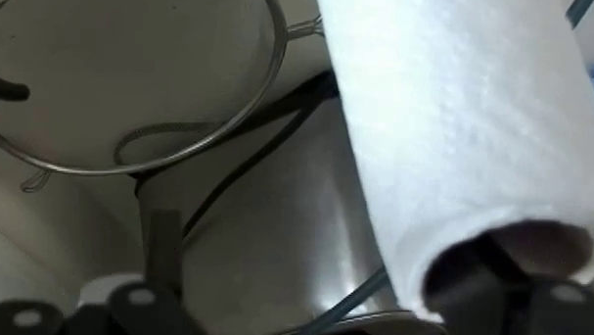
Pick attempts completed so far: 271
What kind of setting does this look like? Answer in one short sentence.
It looks like a cluttered indoor spot, perhaps a kitchen, with a shiny metal surface in view.
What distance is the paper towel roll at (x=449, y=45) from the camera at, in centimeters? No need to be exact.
~16 cm.
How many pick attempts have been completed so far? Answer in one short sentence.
So far, 271 pick attempts have been completed.
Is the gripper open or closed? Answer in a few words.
It looks open.
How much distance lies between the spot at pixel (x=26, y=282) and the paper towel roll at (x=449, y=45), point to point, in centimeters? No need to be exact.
~48 cm.
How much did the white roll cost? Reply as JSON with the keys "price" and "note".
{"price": null, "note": "The photo can't show what the roll cost."}
